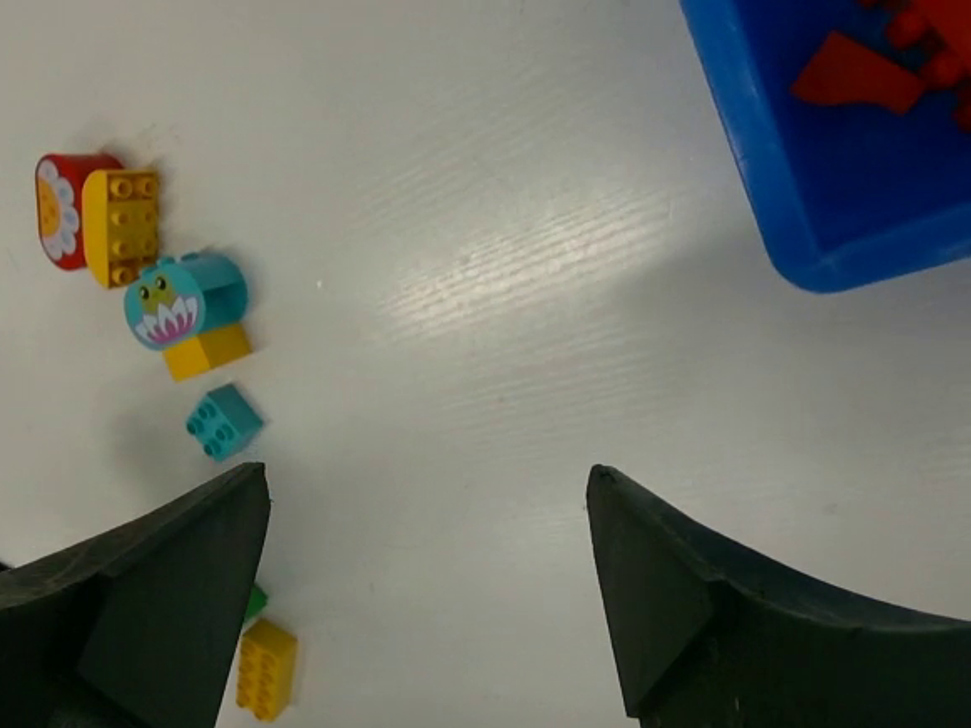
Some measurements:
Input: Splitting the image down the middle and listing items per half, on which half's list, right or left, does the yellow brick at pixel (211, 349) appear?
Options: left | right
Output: left
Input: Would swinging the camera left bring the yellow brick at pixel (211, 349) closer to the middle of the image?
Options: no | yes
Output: yes
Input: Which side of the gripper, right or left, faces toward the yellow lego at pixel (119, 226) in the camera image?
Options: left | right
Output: left
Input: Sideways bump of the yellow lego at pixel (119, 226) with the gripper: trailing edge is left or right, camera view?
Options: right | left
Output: right
